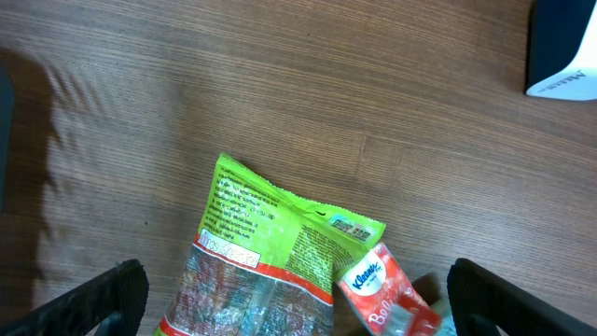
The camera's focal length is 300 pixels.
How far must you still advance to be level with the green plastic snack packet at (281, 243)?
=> ~10.5 centimetres
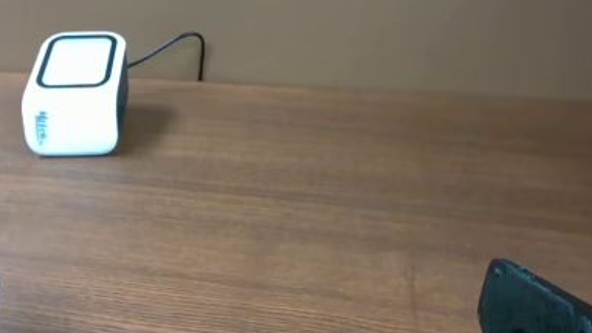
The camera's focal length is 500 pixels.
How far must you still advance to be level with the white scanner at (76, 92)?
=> ~35.9 centimetres
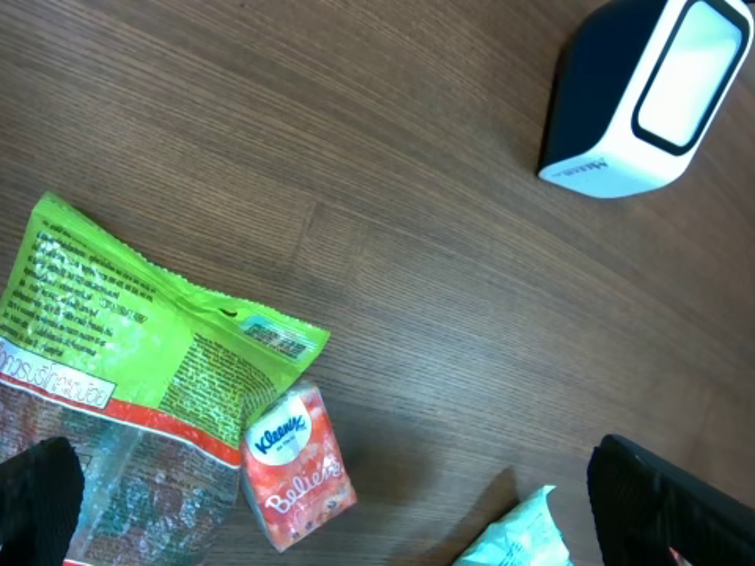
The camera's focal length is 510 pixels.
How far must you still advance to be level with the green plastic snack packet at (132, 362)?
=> ~10.2 centimetres
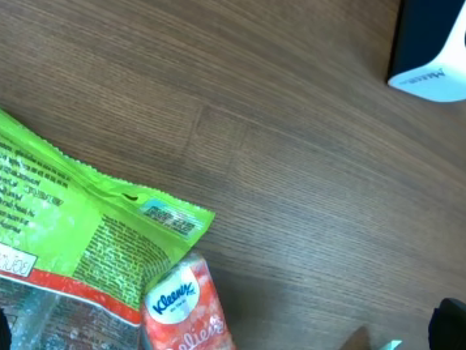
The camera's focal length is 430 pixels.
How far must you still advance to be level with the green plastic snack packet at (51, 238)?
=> ~10.2 centimetres
